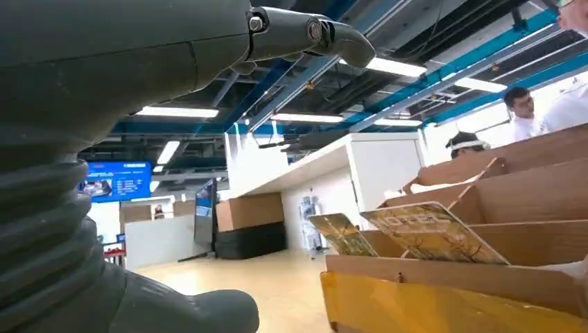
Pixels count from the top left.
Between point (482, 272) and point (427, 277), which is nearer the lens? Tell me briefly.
Point (482, 272), it seems.
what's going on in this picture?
a dark robot hand reaches in from the left in a big bright indoor space, with open cardboard boxes on the right and a few people behind them.
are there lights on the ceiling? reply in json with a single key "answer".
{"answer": "yes"}
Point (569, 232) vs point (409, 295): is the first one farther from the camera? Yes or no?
No.
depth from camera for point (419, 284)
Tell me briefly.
Maybe 18.0cm.
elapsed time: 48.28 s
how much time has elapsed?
48.28 seconds have elapsed.
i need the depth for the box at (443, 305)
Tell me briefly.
Roughly 16.5cm.
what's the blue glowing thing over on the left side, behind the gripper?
it's a screen showing a mostly blue display.
